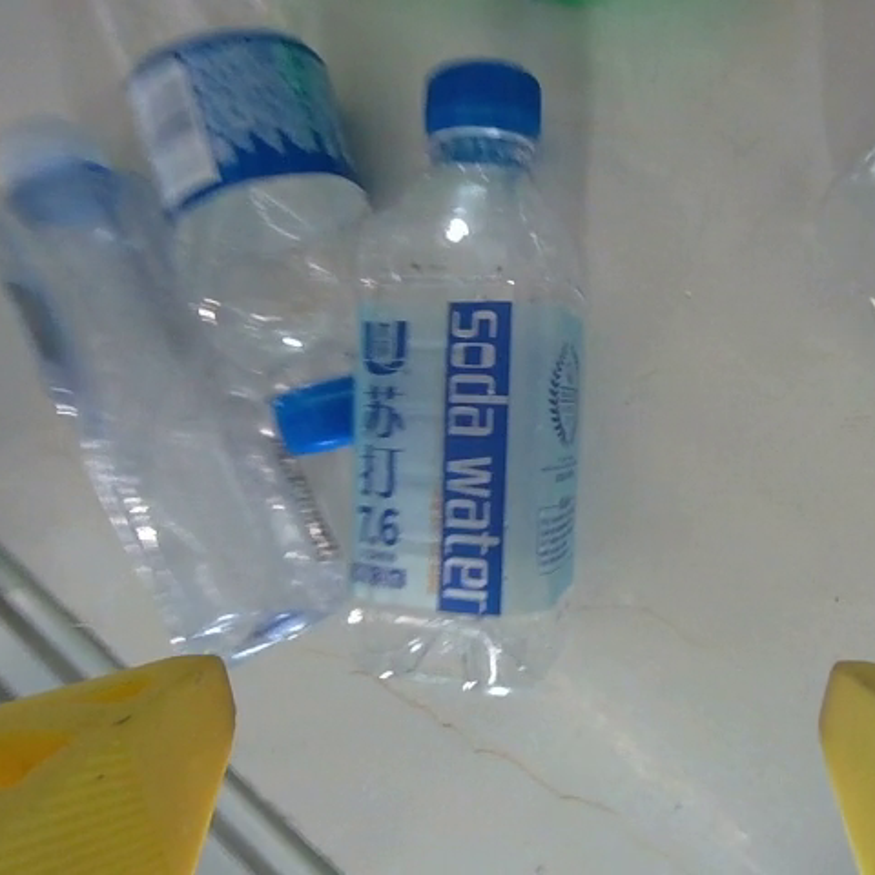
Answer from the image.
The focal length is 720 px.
Measuring distance in pixels from the image's bottom edge, which of the bottle seen at 473,301 or the blue cap seen at 469,92 is closer?
the bottle

Scanning the photo from top to bottom, which of the blue cap seen at 469,92 or the bottle seen at 473,301 would you reach first?
the blue cap

